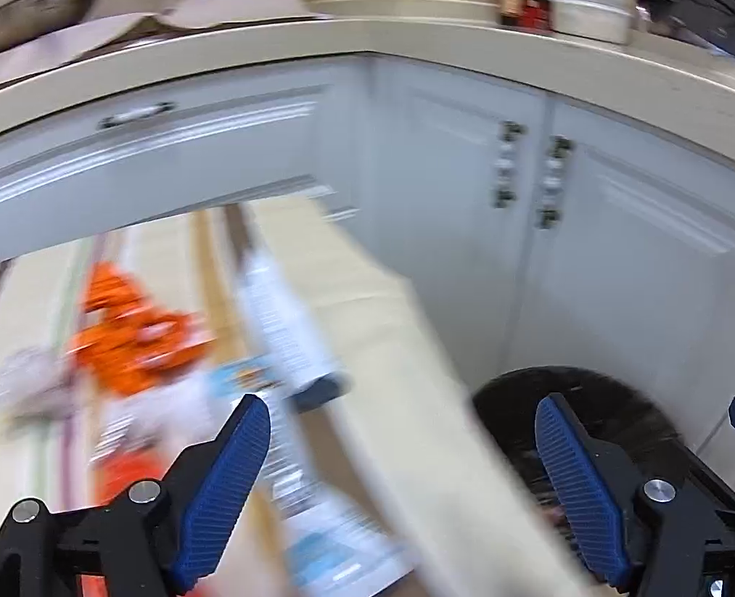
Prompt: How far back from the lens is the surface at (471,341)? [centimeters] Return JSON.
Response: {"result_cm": 75.0}

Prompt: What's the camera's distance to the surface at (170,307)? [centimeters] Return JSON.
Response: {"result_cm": 31.1}

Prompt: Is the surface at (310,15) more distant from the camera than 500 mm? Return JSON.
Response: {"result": true}

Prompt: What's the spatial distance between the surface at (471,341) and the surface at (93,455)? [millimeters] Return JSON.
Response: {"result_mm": 639}

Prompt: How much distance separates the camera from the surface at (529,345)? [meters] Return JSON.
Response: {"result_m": 0.622}

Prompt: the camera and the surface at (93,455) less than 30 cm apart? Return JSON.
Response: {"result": true}

